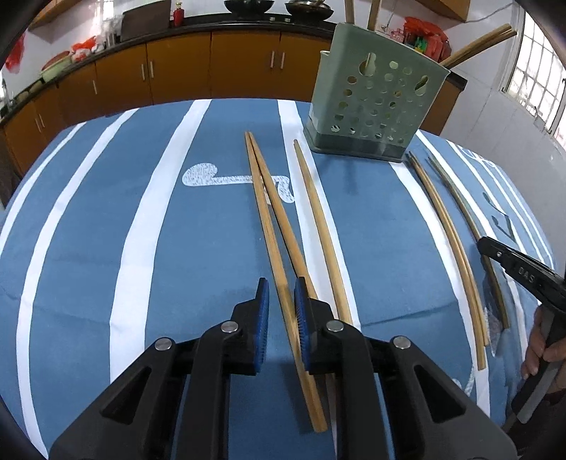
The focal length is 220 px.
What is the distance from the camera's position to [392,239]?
16.7 centimetres

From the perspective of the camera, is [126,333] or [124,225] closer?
[126,333]

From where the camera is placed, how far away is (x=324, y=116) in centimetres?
19.4

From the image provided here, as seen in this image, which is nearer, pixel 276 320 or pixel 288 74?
pixel 276 320

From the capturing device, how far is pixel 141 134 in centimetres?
21.7

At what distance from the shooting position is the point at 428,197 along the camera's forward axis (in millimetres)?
213

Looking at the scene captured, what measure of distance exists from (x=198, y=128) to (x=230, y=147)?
0.203ft

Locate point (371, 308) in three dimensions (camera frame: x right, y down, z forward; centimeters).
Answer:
(5.9, 5.2, 13.0)

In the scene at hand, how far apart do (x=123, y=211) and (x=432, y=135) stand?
1.760 ft

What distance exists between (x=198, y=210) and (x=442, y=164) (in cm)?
36.2

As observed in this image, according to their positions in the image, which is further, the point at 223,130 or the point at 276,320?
the point at 223,130

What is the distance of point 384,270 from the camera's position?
148 millimetres

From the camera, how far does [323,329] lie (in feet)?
0.237

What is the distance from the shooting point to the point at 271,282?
0.133 m

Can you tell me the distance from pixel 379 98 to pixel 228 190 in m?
0.172

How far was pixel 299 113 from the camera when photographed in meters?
0.283

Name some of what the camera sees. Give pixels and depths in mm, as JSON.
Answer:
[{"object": "lone stick", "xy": [318, 219], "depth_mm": 165}, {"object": "green holder", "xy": [375, 106], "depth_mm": 181}]

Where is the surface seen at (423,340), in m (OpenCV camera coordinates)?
(0.101, 0.078, 0.116)
